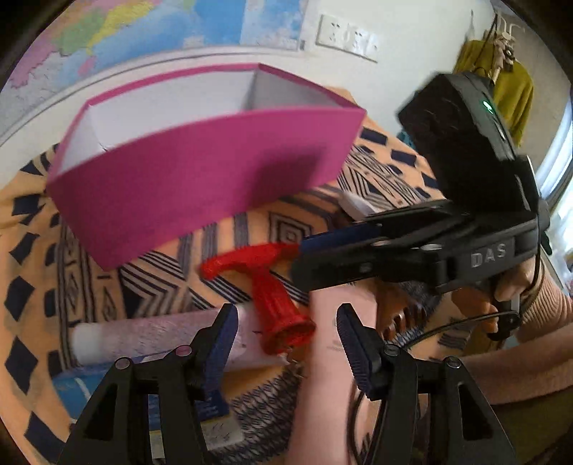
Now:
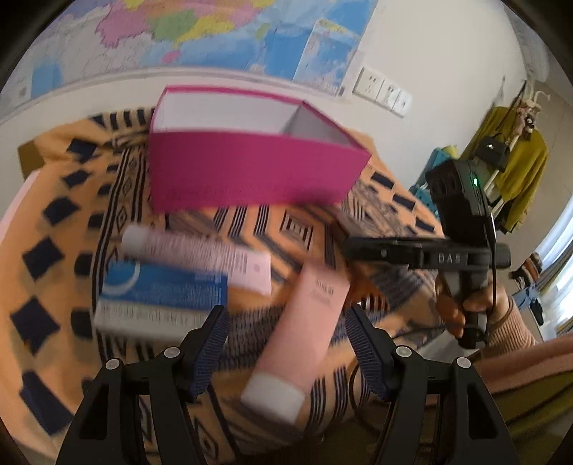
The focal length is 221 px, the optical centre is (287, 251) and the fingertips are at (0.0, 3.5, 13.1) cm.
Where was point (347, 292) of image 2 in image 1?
[375, 314]
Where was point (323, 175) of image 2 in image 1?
[307, 151]
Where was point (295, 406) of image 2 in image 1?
out of view
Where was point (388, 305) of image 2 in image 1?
[426, 315]
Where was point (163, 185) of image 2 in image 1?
[99, 236]
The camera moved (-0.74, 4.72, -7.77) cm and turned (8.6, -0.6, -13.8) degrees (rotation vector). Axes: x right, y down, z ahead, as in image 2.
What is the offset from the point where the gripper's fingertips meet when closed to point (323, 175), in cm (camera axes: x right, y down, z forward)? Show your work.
In image 1: (307, 151)
Lens distortion: small
Without the rotation = (307, 151) rotated by (-8.6, 0.6, 13.8) degrees = (326, 196)
Disparity in y = 196 - 175 = 21 px
Pixels from centre = 196 - 251 = -55 px
Depth = (focal length * move down - pixels from centre * move ahead) / disparity = (221 * 4.72 - (-55) * (-7.77)) / 21 = (1043.12 - 427.35) / 21 = 615.77 / 21 = 29.3 cm
Right of the camera: about 5.1 cm
Down from the camera: about -10.7 cm
From the fingertips = (right, down, depth) - fingertips = (5.1, -10.7, 29.3) - (0.0, 3.5, 13.1) = (5.1, -14.2, 16.2) cm
Between the fingers? no
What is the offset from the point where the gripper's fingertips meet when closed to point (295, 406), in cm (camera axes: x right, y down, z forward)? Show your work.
In image 1: out of view, so can't triangulate
Depth by eye: about 12.1 cm
Right of the camera: about 0.5 cm
Down from the camera: about 10.4 cm
From the fingertips = (right, down, depth) - fingertips = (0.5, 10.4, 12.1) - (0.0, 3.5, 13.1) = (0.5, 6.9, -1.0) cm
Between the fingers? no
